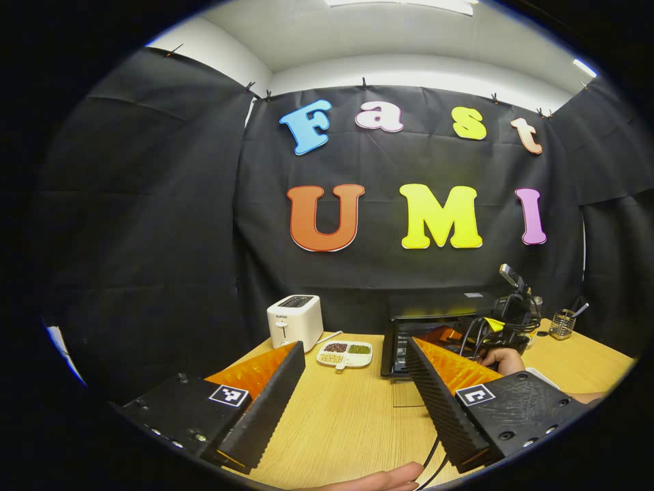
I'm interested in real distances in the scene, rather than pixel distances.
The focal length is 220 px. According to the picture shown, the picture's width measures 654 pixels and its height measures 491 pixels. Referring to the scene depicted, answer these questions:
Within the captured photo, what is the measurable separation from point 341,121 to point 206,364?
51.00 inches

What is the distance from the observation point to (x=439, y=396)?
6.6 cm

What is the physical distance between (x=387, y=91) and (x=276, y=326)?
125.1 cm

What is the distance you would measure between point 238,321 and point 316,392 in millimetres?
541

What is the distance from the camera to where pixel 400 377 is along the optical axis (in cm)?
39.0

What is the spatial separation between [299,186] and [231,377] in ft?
2.803

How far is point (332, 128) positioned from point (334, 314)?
90.7 centimetres

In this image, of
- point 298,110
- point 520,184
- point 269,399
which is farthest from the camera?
point 298,110

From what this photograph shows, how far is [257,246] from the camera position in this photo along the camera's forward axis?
849mm

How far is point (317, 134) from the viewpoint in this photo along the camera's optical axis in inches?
34.49

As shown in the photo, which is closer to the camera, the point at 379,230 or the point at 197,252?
the point at 197,252

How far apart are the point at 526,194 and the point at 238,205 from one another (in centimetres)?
124.4

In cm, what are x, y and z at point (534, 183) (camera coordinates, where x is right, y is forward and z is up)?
(92.5, 60.8, 34.1)

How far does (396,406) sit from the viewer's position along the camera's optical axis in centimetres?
30.0

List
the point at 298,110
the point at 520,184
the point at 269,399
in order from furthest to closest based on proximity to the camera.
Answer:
1. the point at 298,110
2. the point at 520,184
3. the point at 269,399

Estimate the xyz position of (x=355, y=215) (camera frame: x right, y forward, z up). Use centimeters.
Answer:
(10.8, 81.1, 13.1)

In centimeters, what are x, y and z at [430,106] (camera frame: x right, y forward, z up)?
(47.7, 77.4, 79.5)

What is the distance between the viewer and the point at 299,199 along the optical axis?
84.9 cm

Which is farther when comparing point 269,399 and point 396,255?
point 396,255

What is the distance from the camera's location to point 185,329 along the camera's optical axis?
0.589m

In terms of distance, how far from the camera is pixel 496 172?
2.219 feet

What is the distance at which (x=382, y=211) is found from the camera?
795 millimetres

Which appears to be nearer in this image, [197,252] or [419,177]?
[197,252]
